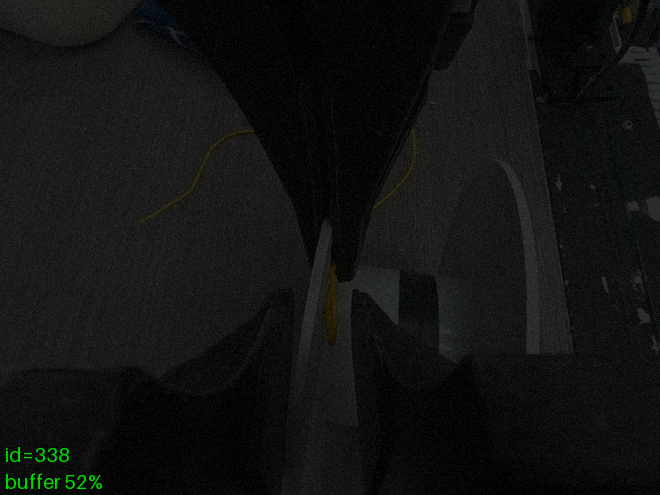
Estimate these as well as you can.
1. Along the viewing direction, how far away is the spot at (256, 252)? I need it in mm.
About 343 mm from the camera.
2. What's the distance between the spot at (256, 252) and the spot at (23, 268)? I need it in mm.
Looks like 205 mm.
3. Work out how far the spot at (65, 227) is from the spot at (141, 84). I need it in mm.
It comes to 170 mm.
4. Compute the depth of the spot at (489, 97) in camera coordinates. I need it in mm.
Roughly 393 mm.
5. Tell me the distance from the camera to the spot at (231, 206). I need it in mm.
Depth: 361 mm.
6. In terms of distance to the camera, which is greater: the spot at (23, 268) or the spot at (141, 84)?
Probably the spot at (141, 84).
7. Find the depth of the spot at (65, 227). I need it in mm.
I'd estimate 362 mm.
